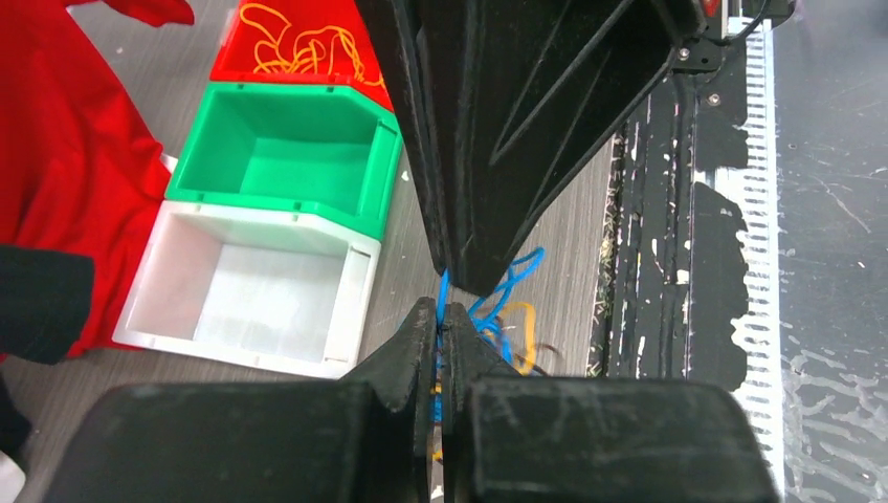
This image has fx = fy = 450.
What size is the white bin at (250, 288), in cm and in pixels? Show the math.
True size ~ 18.6 cm
Edge pixels: (139, 265), (366, 306)
Apparent size = sqrt((366 - 139)**2 + (306 - 265)**2) = 231 px
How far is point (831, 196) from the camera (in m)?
0.378
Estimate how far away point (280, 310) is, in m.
0.417
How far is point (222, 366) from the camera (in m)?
0.410
